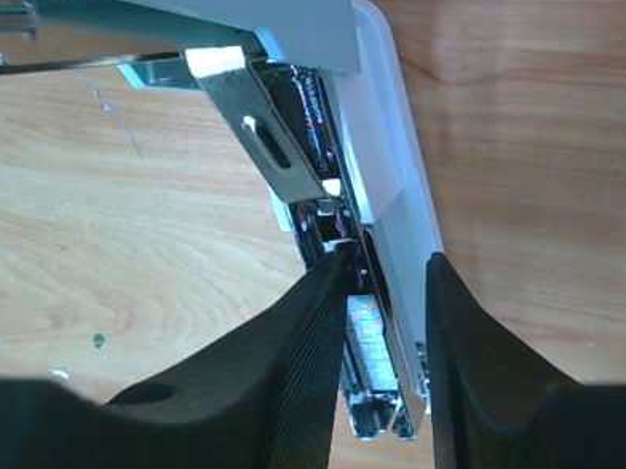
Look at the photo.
Q1. Say whether point (257, 281) sits closer to the lens than point (243, 383) does. Return a boolean.
A1. False

Q2. Where along the depth axis is point (285, 190), counting from the camera, in mm?
A2. 125

Q3. Which one is less deep in the scene, point (396, 232) or point (39, 166)?
A3. point (396, 232)

